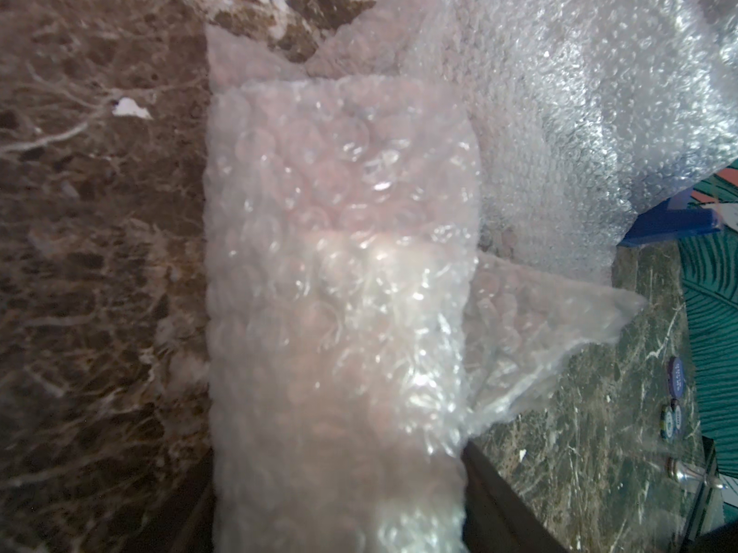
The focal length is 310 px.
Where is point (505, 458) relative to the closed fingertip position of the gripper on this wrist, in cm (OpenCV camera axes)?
(9.1, 5.6, 10.5)

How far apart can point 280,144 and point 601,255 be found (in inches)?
11.90

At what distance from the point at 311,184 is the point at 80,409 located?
85 millimetres

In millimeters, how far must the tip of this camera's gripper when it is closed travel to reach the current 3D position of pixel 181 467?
50

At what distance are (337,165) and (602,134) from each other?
268mm

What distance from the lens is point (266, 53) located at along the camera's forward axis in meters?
0.112

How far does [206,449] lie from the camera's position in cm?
9.7

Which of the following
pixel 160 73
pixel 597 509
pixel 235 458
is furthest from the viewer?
pixel 597 509

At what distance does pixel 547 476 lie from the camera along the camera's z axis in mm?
232

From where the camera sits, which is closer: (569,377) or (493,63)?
(493,63)

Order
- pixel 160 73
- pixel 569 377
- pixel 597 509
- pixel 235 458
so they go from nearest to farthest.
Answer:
pixel 235 458 → pixel 160 73 → pixel 569 377 → pixel 597 509

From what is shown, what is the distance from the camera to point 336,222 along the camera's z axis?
6.5 cm

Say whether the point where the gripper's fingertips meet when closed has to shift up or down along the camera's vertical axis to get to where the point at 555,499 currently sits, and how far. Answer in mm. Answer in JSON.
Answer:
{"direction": "down", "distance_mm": 101}

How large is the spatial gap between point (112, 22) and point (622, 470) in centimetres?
46.0

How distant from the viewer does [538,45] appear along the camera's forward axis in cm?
21.6

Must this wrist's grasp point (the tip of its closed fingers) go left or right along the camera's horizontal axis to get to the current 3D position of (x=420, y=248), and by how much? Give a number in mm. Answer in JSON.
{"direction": "right", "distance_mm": 20}

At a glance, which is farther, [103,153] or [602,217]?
[602,217]

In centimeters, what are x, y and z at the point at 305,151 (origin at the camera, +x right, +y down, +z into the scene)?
(-1.4, -2.5, 6.6)

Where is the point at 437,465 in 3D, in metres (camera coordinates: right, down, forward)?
(0.015, 0.039, 0.071)

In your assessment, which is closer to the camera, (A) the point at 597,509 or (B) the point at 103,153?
(B) the point at 103,153

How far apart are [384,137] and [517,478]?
221 mm

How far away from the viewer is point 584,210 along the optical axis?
265 millimetres

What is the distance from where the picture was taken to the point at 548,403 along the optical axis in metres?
0.238

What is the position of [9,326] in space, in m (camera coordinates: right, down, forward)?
(-0.090, 0.012, 0.070)

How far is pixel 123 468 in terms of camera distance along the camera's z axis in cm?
8.4

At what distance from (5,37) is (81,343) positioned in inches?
3.03

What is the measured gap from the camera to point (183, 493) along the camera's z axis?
6.7 cm
